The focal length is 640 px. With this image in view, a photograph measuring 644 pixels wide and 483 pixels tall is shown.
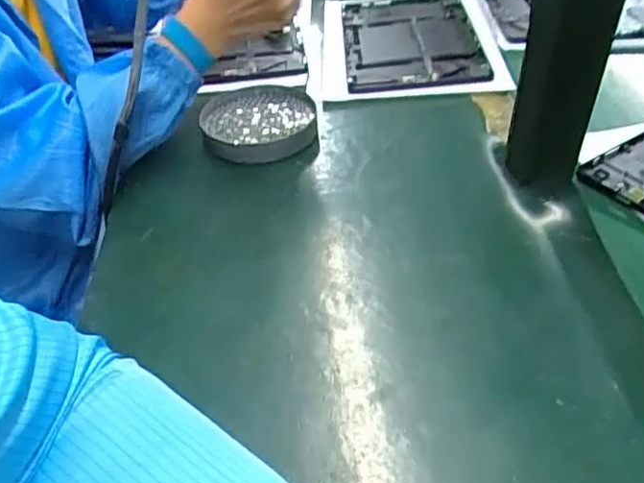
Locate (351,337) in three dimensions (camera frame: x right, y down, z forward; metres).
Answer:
(0.020, 0.066, 0.439)

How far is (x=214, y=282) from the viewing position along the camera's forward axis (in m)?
0.496

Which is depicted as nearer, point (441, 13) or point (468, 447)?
point (468, 447)

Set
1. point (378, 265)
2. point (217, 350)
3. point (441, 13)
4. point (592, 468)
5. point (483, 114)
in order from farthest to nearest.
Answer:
point (441, 13)
point (483, 114)
point (378, 265)
point (217, 350)
point (592, 468)

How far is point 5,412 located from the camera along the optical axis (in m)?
0.262

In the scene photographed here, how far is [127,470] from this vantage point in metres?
0.278

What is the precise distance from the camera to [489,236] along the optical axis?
1.686 ft

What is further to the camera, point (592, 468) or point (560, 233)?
point (560, 233)

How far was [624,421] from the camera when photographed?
14.75 inches

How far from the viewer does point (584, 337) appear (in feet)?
1.401

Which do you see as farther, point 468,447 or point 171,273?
point 171,273

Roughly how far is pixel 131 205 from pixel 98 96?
99 mm

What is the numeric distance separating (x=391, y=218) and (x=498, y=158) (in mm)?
124

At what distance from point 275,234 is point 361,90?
0.237m

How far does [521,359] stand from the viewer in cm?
41.6

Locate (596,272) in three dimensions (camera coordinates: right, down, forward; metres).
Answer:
(0.201, 0.023, 0.471)

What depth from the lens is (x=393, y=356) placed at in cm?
42.1

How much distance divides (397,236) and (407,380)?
143 millimetres

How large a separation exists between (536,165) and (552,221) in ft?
0.161

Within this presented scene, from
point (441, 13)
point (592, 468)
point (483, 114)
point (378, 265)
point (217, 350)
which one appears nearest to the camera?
point (592, 468)

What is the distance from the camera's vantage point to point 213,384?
419mm

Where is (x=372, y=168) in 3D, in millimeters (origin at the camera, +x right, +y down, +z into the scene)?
(46, -65, 580)

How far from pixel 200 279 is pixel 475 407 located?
229mm
